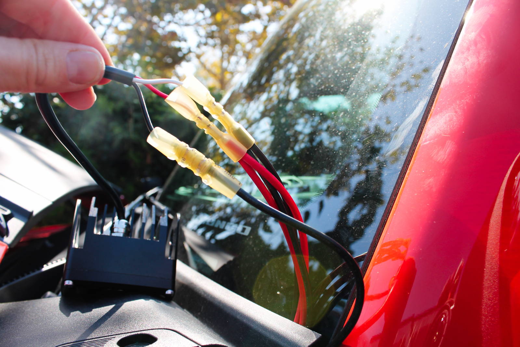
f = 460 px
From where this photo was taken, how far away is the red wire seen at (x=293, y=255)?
9.0 in

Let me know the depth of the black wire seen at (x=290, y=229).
8.9 in

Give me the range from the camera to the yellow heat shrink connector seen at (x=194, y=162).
7.2 in

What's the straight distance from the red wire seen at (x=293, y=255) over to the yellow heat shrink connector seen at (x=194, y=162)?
3.0 in

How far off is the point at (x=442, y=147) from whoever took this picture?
7.9 in

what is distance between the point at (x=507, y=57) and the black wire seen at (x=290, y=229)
5.0 in

